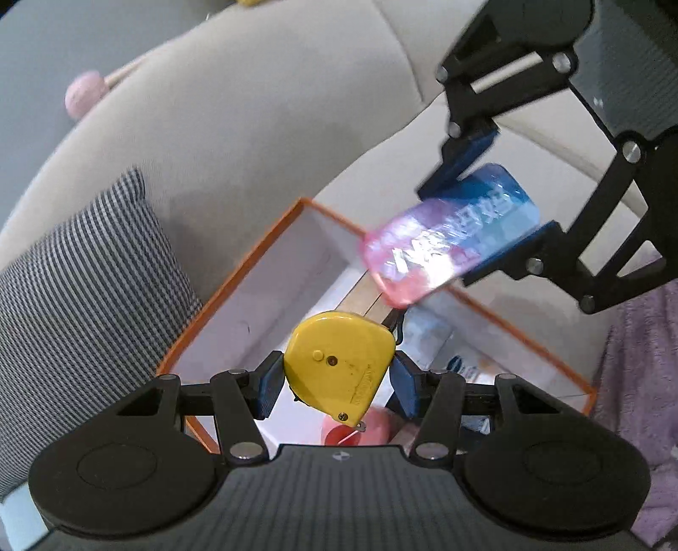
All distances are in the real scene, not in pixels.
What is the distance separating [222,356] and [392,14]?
58.1 centimetres

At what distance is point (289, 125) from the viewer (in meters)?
0.389

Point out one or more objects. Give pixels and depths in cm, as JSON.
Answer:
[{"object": "orange-rimmed box", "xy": [237, 284], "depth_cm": 28.4}, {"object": "yellow tape measure", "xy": [339, 367], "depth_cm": 13.3}]

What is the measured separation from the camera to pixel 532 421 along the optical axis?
6.3 cm

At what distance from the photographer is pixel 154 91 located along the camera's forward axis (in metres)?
0.284

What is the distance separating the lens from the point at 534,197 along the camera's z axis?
357 millimetres

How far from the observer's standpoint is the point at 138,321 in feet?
0.966

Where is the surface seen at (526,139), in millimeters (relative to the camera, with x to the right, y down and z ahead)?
(291, -229, 396)

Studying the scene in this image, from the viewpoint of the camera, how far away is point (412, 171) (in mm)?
428

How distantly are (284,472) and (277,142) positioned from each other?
0.415 m

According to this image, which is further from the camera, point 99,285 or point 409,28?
point 409,28

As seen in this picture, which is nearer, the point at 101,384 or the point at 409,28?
the point at 101,384

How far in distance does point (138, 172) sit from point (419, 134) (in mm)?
410

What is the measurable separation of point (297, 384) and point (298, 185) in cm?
36.3

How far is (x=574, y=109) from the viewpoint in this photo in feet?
1.276

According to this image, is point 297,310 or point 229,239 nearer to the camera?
point 297,310

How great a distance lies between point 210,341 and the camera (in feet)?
0.976

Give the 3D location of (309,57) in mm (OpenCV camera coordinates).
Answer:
(-44, -318, 358)
